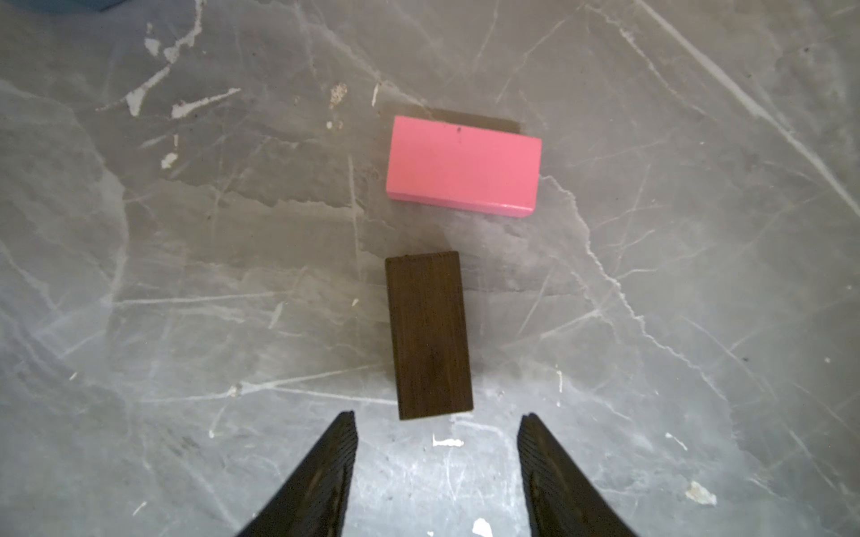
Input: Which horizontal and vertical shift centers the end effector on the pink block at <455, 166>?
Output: 9mm to the right, 65mm up
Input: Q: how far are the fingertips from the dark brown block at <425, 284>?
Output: approximately 46mm
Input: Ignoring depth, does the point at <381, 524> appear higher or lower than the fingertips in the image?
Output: lower
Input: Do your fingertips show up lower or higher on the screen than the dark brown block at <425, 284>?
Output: lower
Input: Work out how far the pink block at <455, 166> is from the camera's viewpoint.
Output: approximately 118mm
